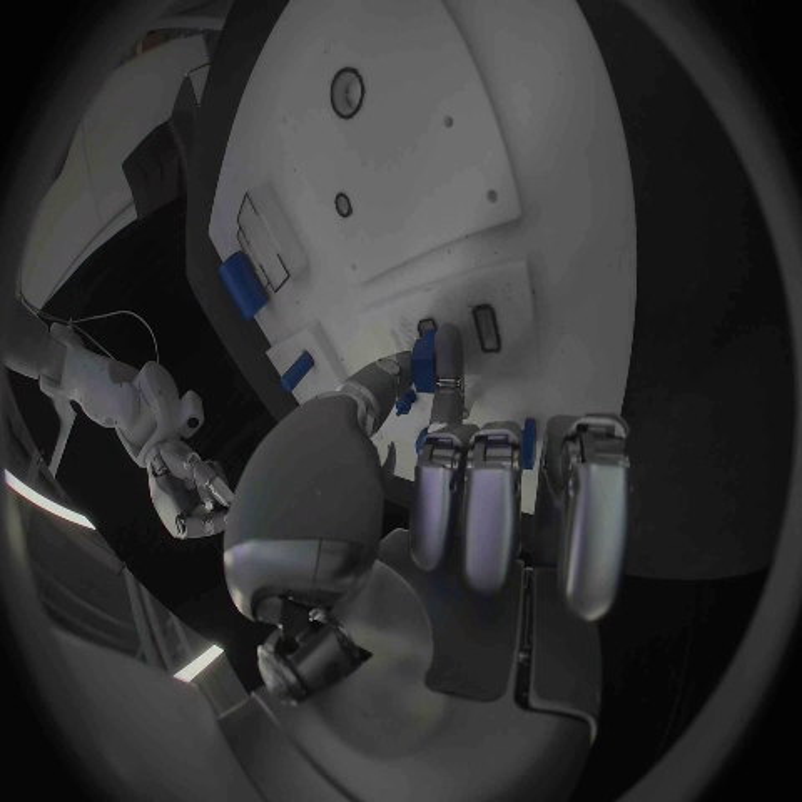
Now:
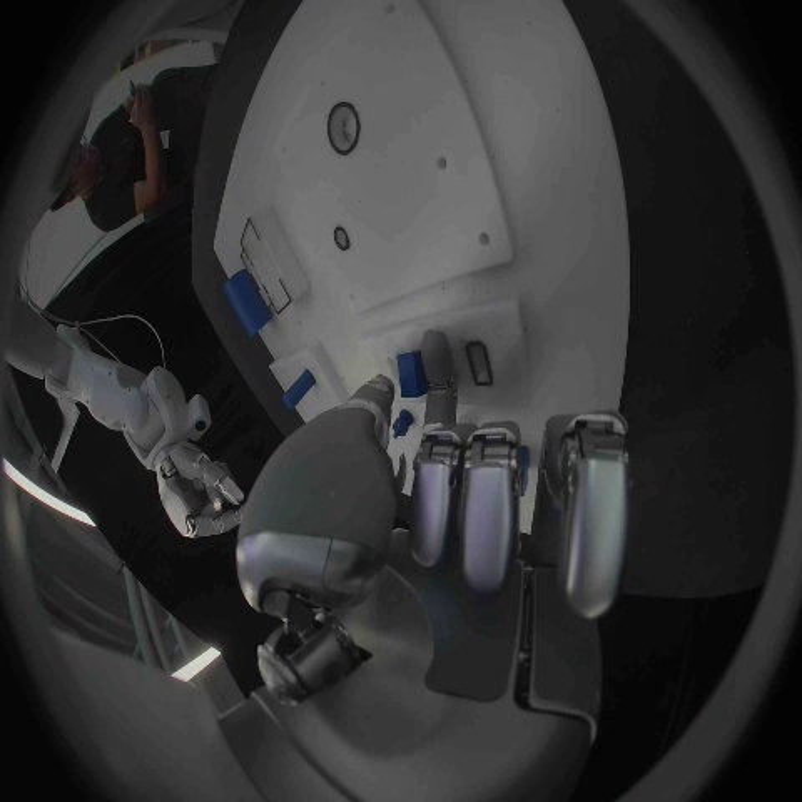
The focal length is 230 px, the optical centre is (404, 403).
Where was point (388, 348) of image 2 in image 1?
[391, 319]
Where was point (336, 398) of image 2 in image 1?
[335, 379]
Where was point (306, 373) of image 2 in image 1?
[304, 355]
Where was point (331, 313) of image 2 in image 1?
[331, 287]
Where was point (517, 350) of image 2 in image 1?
[526, 312]
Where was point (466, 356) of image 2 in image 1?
[474, 321]
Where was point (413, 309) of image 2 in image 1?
[417, 276]
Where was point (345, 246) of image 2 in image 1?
[346, 213]
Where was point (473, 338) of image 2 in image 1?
[481, 301]
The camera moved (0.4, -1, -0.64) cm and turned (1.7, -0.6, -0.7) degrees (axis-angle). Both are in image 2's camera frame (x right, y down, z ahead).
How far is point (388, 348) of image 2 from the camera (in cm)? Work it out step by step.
In image 1: (391, 319)
Lens distortion: too large to triangulate
Depth by eye: about 15.4 cm
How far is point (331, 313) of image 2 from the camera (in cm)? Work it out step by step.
In image 1: (331, 287)
Lens distortion: too large to triangulate
Depth by eye: about 17.9 cm
